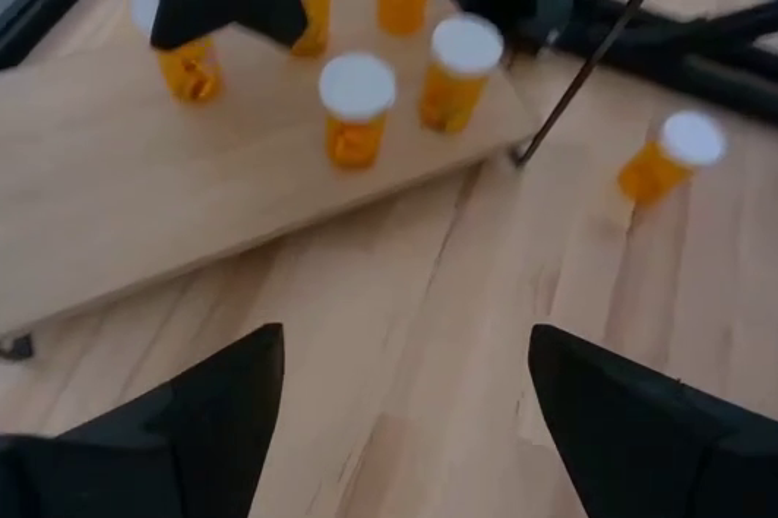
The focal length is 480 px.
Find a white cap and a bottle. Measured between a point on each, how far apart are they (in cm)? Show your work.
White cap: at (357, 78), depth ≈ 27.9 cm
Bottle: at (685, 148), depth ≈ 34.0 cm
Difference in the image plane ≈ 23.7 cm
Depth difference = 34.0 − 27.9 = 6.1 cm
Straight-line distance = √(difference in the image plane² + depth difference²) = √(23.7² + 6.1²) = 24.5 cm
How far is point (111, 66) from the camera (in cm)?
34.8
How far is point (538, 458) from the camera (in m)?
0.315
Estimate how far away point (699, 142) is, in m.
0.342
